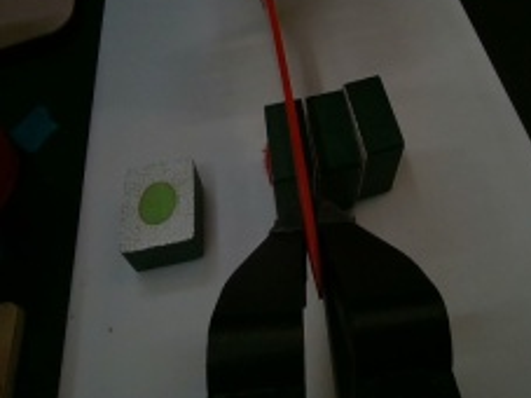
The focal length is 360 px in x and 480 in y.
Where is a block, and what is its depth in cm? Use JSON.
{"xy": [162, 202], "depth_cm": 19.4}
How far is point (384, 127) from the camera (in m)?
0.183
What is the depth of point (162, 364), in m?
0.176
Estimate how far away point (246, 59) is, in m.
0.263
